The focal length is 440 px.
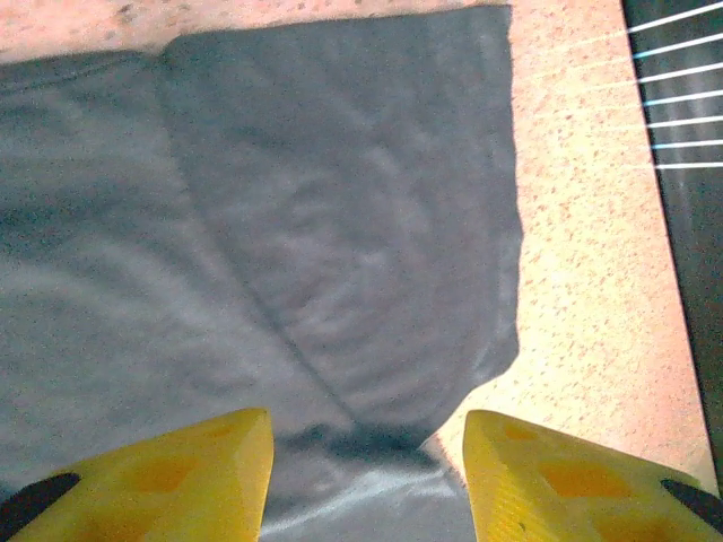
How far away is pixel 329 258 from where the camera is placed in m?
0.206

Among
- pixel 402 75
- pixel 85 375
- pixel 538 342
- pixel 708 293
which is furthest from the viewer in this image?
pixel 708 293

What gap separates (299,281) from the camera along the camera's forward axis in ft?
0.654

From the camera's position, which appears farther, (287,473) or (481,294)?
(481,294)

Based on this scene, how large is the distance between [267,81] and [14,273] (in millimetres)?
114

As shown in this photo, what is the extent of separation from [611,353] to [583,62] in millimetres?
229

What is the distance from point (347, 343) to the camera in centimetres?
21.9

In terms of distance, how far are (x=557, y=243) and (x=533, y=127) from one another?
81 millimetres

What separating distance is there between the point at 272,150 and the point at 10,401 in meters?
0.131

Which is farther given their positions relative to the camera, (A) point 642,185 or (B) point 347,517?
(A) point 642,185

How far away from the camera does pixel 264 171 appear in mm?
182

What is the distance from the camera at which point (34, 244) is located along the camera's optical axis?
14.5 centimetres

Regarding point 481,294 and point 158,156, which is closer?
point 158,156

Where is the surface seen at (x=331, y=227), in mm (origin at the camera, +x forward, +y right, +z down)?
(204, -14, -20)

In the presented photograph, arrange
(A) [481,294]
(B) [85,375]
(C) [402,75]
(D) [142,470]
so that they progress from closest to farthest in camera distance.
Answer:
(D) [142,470], (B) [85,375], (C) [402,75], (A) [481,294]

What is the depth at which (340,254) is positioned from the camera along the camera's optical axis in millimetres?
209

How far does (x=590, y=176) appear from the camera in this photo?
30.5 cm

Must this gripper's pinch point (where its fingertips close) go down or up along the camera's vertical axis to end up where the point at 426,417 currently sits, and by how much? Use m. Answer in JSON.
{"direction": "down", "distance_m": 0.052}

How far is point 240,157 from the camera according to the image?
0.176m

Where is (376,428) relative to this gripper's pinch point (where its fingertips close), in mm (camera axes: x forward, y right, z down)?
(145, 7, 51)

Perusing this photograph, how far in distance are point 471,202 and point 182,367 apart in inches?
6.73

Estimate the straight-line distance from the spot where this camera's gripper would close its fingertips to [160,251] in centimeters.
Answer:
11.5

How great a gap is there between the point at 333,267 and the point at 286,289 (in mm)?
25

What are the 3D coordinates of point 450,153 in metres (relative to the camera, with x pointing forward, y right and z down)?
(0.234, 0.047, -0.063)

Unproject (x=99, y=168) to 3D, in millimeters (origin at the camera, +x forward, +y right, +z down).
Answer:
(152, -91, -35)

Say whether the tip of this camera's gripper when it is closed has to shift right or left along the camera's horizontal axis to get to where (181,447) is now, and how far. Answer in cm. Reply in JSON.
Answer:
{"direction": "left", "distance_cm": 3.1}

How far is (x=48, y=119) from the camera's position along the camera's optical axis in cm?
14.2
